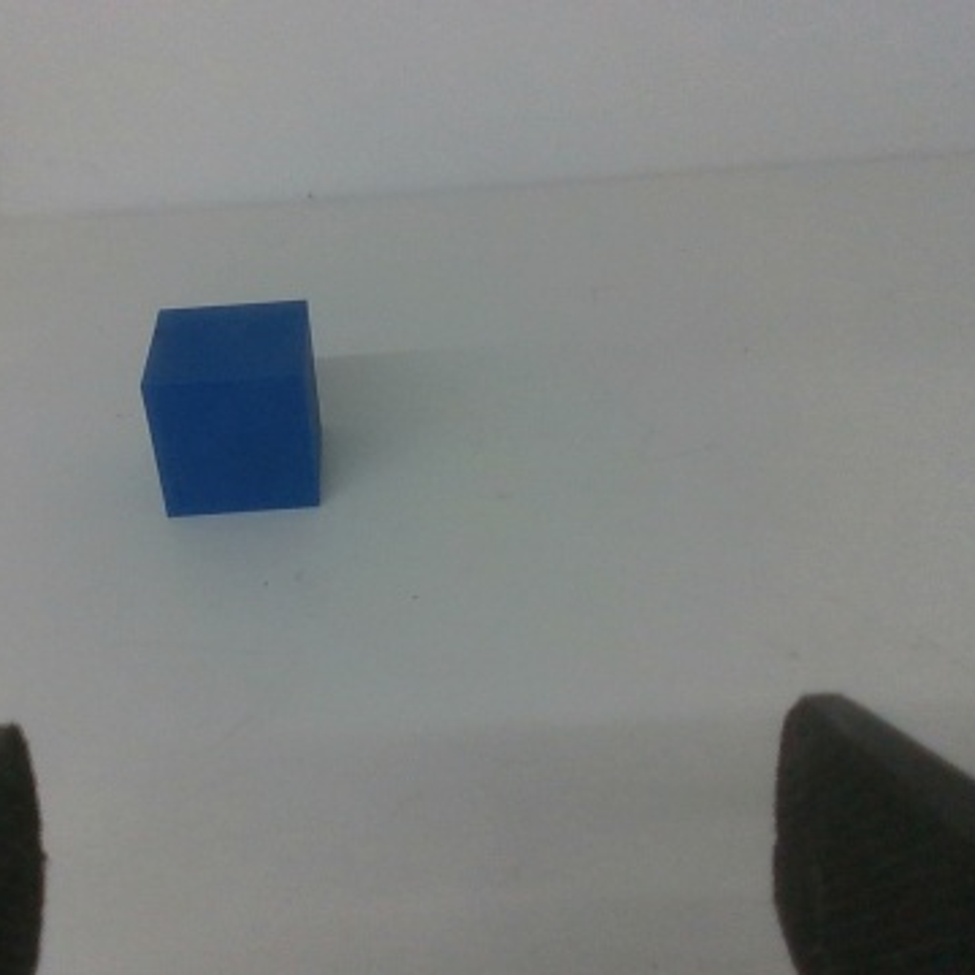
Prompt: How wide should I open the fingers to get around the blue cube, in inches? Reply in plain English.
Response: The blue cube: about 2.1 inches.

